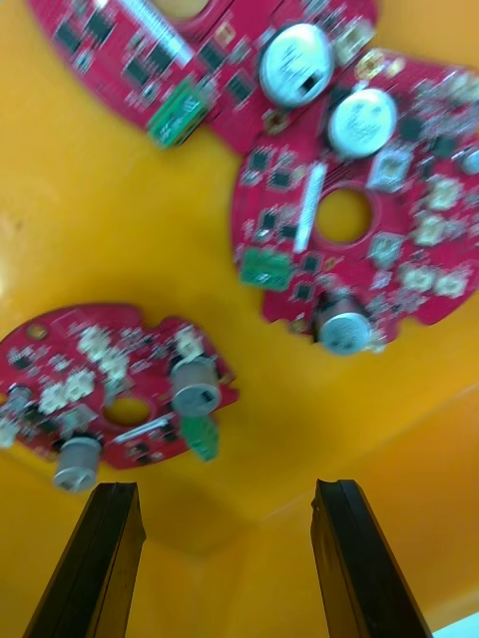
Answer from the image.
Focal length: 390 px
Prompt: does the camera sit more than 10 inches from pixel (277, 424)
Response: No

Prompt: i need the depth for pixel (273, 591)
Give it in inches.
Response: 7.0

Prompt: How far is pixel (235, 301) away from pixel (368, 479) in inches?
Response: 4.4

